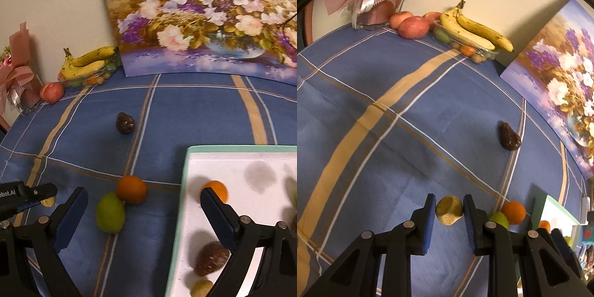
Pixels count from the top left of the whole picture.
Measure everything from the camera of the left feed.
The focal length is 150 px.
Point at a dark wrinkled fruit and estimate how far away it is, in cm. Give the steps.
Position in the image: (125, 123)
Edges: (122, 134), (127, 114)
Span in the image = sqrt((127 - 122)^2 + (134 - 114)^2) = 21 px
True span: about 3.4 cm
Depth = focal length * true span / span in the image = 150 * 3.4 / 21 = 24.3 cm
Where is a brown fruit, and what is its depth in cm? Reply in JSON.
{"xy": [210, 258], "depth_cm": 10.3}
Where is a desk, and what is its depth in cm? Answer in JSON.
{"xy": [192, 116], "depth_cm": 24.3}
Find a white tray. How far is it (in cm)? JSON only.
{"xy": [258, 150], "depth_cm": 15.9}
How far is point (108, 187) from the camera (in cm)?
20.8
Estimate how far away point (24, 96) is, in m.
0.387
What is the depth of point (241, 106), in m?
0.225
